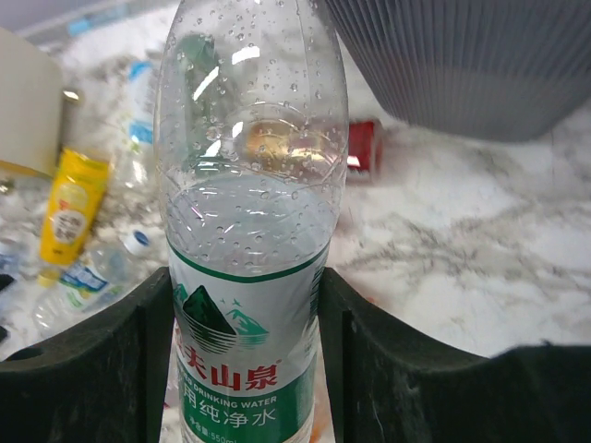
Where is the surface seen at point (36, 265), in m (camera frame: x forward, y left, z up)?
(0.617, 0.422, -0.071)

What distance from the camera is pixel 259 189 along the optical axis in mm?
114

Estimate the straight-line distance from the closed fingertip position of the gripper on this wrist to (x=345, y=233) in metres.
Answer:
0.329

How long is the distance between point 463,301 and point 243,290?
370mm

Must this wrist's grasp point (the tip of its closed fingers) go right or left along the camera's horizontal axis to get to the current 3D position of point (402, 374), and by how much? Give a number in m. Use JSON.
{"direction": "right", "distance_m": 0.034}

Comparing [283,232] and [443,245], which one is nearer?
[283,232]

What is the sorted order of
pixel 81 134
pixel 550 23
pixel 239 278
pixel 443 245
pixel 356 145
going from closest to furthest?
pixel 239 278, pixel 550 23, pixel 356 145, pixel 443 245, pixel 81 134

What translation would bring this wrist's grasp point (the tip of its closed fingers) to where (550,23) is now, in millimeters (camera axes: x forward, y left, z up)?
(33, -128, 105)

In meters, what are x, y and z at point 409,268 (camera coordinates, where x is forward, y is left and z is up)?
(0.444, -0.123, -0.051)

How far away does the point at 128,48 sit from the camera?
0.597m

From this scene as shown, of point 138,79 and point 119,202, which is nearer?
point 138,79

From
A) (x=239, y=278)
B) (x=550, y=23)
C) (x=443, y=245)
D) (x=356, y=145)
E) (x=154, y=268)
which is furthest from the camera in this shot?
(x=154, y=268)

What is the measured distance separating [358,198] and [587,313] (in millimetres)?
242

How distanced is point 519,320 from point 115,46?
25.79 inches

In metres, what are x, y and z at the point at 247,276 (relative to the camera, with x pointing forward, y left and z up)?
(0.112, 0.014, -0.015)

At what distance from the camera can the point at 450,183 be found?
43.9 cm

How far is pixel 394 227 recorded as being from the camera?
453 mm

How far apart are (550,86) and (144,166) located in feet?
1.430

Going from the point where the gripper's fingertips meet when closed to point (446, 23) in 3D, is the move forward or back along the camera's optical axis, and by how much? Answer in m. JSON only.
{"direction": "forward", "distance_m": 0.050}

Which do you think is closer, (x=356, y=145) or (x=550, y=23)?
(x=550, y=23)

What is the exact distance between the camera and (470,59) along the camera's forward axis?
23.4 centimetres

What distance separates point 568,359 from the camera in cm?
3.5

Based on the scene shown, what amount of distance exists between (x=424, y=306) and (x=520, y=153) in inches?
7.26

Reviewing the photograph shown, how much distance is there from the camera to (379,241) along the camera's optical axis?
1.499ft

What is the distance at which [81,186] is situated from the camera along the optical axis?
0.528m

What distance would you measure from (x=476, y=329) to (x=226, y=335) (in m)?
0.370

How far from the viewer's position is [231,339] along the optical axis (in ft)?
0.392
